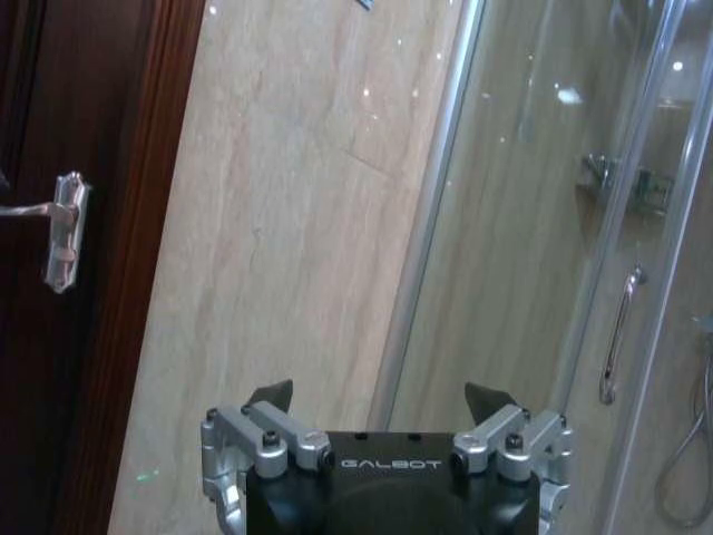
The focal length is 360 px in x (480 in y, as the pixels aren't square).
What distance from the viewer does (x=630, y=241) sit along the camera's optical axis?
50.4 cm

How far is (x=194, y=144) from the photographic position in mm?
540

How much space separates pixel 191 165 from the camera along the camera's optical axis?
542mm

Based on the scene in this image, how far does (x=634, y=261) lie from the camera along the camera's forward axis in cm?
49.6

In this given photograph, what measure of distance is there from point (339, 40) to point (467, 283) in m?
0.41

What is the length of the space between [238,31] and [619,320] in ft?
2.06

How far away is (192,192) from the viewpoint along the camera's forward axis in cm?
54.7

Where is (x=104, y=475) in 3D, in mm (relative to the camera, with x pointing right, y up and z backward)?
(-376, -223, -524)

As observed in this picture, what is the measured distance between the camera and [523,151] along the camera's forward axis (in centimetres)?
65.2

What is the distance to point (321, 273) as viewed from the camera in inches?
27.19

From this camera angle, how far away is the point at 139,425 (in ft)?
1.82

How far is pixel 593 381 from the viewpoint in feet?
1.66

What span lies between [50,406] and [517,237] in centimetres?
77.0

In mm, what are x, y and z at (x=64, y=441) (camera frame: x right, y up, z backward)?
(-435, -188, -526)

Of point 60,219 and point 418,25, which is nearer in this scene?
point 60,219

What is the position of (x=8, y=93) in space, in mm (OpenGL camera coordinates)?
(-470, 176, -482)

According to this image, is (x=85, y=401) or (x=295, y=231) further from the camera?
(x=295, y=231)

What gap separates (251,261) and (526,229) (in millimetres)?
468

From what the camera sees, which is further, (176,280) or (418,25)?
(418,25)

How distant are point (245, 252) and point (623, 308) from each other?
56.2 centimetres

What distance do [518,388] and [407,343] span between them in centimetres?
25.0
